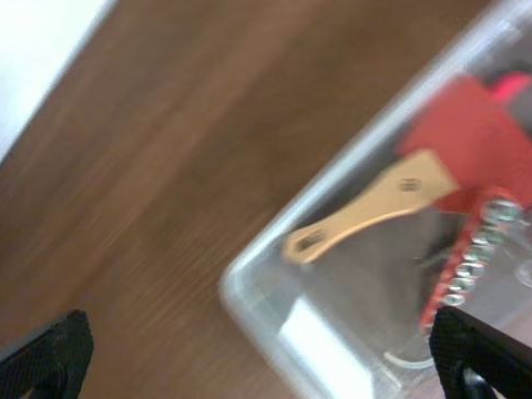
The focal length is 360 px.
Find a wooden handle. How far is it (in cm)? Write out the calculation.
Position in the image: (416, 181)
Opposite edges: (283, 253), (444, 166)
Size in pixels = √((444 − 283)² + (253 − 166)²) = 183 px
True size ≈ 13.1 cm
Depth = focal length × true size / size in pixels = 360 × 13.1 / 183 = 25.8 cm
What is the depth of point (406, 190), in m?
0.253
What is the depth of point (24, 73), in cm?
31.3
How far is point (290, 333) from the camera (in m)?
0.236
